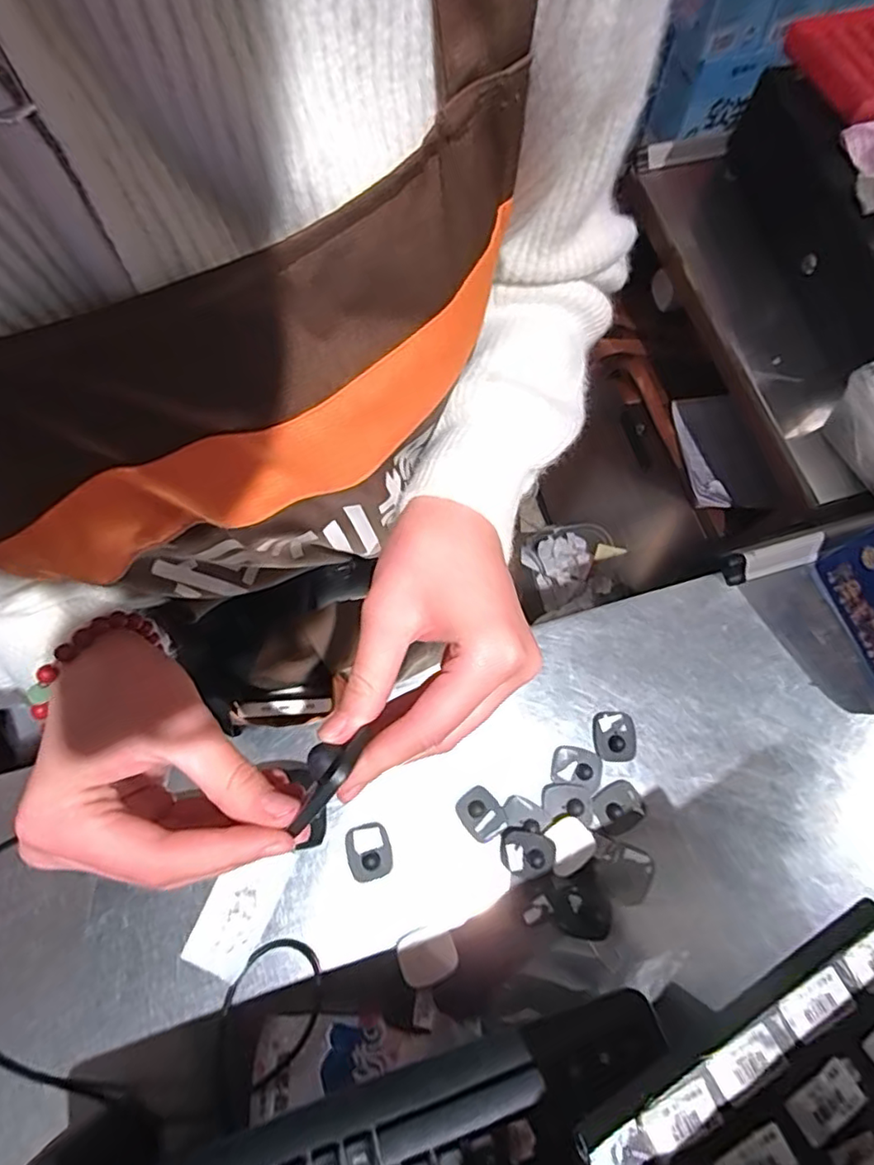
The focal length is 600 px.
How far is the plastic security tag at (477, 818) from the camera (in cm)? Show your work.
Edge pixels: (465, 793), (497, 834)
Physical span ≈ 4.8 cm
Span in pixels = √((497 − 465)² + (834 − 793)²) = 52 px
Depth = focal length × physical span ÷ span in pixels = 600 × 4.8 ÷ 52 = 55.4 cm
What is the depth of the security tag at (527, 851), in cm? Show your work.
Edge pixels: (499, 853), (555, 853)
Physical span ≈ 4.9 cm
Span in pixels = 555 − 499 = 56 px
Depth = focal length × physical span ÷ span in pixels = 600 × 4.9 ÷ 56 = 52.5 cm
